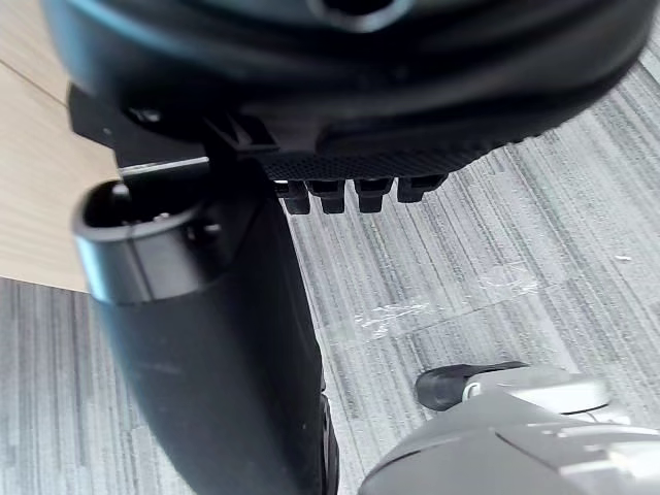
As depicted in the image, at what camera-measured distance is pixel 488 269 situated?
55.1 cm

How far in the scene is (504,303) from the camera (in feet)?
1.743

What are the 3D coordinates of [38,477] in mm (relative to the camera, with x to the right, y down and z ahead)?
(-688, 521, 686)

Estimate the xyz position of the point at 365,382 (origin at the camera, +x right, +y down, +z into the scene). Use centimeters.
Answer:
(5.1, 23.3, 55.6)

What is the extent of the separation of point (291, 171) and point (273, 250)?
0.021 m

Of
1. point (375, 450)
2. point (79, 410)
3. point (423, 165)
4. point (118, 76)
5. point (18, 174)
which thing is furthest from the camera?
point (79, 410)

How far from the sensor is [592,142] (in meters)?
0.558

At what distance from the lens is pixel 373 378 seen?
554 mm

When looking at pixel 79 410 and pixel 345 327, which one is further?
pixel 79 410

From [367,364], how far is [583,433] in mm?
438

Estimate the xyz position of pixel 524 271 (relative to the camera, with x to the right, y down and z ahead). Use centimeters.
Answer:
(32.3, 3.4, 53.6)

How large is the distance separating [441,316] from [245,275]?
0.548m

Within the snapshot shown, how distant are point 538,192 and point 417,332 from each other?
13.17 inches

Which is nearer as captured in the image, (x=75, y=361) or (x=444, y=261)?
(x=444, y=261)

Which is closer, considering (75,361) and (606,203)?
(606,203)

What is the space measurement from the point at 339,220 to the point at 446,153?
0.586 m

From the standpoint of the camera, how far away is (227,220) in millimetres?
50

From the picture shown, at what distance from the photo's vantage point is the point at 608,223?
52.2cm

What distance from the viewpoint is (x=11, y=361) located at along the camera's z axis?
81.1 cm

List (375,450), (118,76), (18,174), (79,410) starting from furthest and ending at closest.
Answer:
1. (79,410)
2. (375,450)
3. (18,174)
4. (118,76)

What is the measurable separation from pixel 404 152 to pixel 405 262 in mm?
541

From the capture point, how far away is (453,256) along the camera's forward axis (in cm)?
57.1

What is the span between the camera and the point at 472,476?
5.04 inches
